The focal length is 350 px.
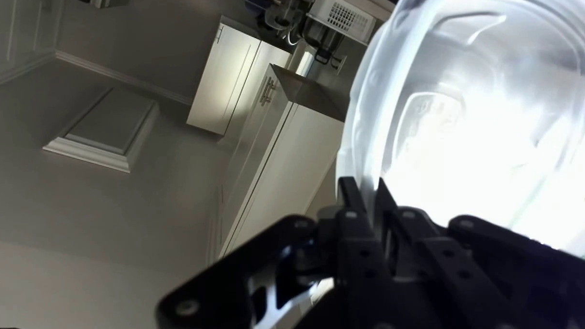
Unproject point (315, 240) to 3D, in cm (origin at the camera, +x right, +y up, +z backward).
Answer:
(0.8, -2.6, -12.1)

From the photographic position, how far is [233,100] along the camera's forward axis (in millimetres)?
3588

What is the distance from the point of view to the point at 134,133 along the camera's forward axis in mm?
2846

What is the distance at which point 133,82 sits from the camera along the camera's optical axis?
4000mm

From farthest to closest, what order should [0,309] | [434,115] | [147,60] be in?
1. [147,60]
2. [0,309]
3. [434,115]

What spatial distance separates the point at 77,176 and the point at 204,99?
5.275ft

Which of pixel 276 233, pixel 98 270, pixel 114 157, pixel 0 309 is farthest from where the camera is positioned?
pixel 114 157

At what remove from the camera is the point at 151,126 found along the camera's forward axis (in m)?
3.307

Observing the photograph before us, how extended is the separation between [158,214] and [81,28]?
2683 millimetres

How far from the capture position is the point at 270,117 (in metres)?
1.784

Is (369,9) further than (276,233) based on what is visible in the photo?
Yes

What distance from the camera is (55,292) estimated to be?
1466mm

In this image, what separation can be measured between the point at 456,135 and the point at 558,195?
0.226 ft

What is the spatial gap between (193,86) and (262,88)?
6.879 ft

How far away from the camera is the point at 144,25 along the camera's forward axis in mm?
3784

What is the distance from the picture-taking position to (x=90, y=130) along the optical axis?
103.51 inches

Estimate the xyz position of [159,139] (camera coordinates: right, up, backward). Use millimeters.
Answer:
(-1160, 220, -3108)

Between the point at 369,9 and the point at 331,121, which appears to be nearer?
the point at 369,9

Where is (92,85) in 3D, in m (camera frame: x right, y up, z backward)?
(-1.966, 0.777, -3.520)

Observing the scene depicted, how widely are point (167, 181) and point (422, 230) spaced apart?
2.631 metres

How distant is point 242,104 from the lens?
3.600 m

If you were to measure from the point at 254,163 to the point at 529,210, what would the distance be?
1628 millimetres

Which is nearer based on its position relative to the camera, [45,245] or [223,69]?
[45,245]
